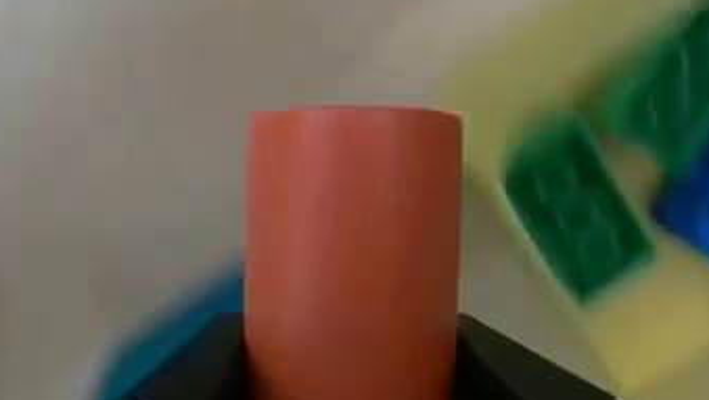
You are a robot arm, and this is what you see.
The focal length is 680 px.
What is the depth value of the smooth red plastic brick seen at (354, 336)? Reply in plain English.
Answer: From the viewpoint of this photo, the smooth red plastic brick seen at (354, 336) is 0.079 m away.
Is the spot at pixel (24, 99) farther from the camera than the spot at pixel (398, 357), or is it the other way around? Reply in plain English.
Answer: When the spot at pixel (24, 99) and the spot at pixel (398, 357) are compared by camera distance, the farther is the spot at pixel (24, 99).
For the spot at pixel (413, 164) and the spot at pixel (689, 380), whose distance to the camera is larger? Reply in plain English.
Answer: Between the spot at pixel (413, 164) and the spot at pixel (689, 380), the more distant from the lens is the spot at pixel (689, 380).
Find the real distance, not the image one, between the spot at pixel (651, 367) and the smooth red plastic brick seen at (354, 336). Reply in plain English.
Answer: The distance from the spot at pixel (651, 367) to the smooth red plastic brick seen at (354, 336) is 0.252 m.
How far is the spot at pixel (651, 367) from where the picture was taken? Reply in plain English.
Answer: Along the camera's viewing axis, the spot at pixel (651, 367) is 0.294 m out.
distance from camera to the spot at pixel (254, 68)? Reply in plain English.
Answer: Relative to the camera, the spot at pixel (254, 68) sits at a depth of 0.214 m.
Can you tell how far the spot at pixel (124, 223) is from the camera? Reply in plain English.
Answer: From the lens, the spot at pixel (124, 223) is about 0.223 m away.
